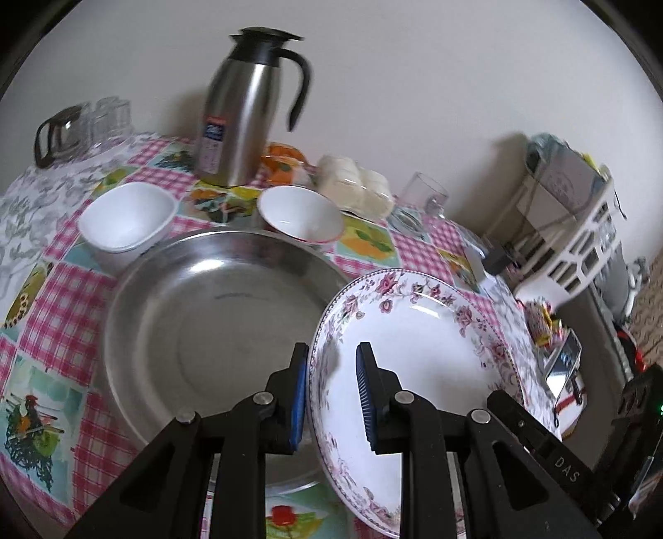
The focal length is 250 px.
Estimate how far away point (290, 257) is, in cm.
25.3
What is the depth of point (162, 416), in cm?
12.9
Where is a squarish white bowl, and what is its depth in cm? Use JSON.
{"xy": [129, 217], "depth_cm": 23.2}
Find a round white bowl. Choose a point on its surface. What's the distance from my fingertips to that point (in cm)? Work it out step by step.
Where the fingertips would meet: at (329, 351), depth ~ 13.1 cm
Round white bowl: at (293, 210), depth ~ 33.7 cm
Ahead = object depth - fingertip depth = 33.7 - 13.1 = 20.6 cm
Right of the fingertips ~ -5.0 cm
Down from the fingertips ~ -13.7 cm
Distance = sqrt(ahead**2 + right**2 + down**2) = sqrt(20.6**2 + (-5.0)**2 + (-13.7)**2) = 25.2 cm
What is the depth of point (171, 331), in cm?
17.9
